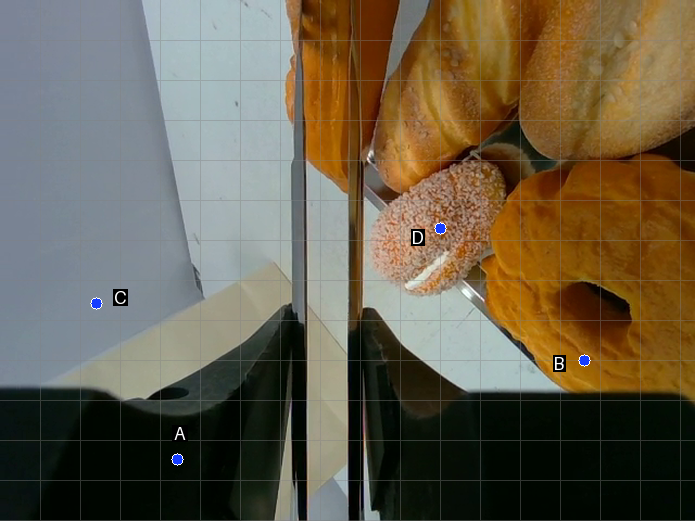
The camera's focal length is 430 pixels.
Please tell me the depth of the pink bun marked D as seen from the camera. 23.0 cm.
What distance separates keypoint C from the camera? 89.6 cm.
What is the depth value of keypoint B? 19.5 cm.
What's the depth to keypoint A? 5.1 cm.
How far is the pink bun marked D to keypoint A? 19.7 cm.
